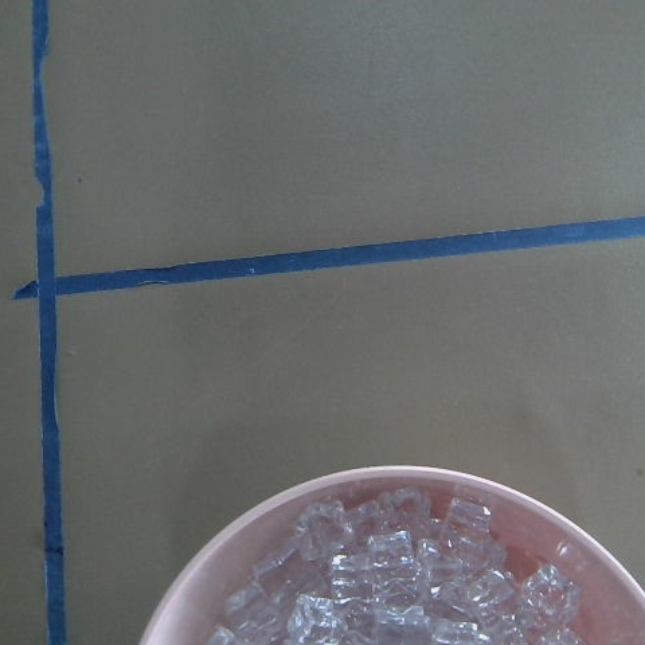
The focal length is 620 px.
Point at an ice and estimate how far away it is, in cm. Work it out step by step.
Location: (315, 624)
Edge pixels: (289, 620), (343, 620)
Span in the image = 343 − 289 = 54 px
Actual span ≈ 2.3 cm
Depth = focal length × actual span ÷ span in the image = 620 × 2.3 ÷ 54 = 26.4 cm
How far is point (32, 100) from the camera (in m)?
0.352
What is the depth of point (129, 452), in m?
0.329
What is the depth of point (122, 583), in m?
0.323
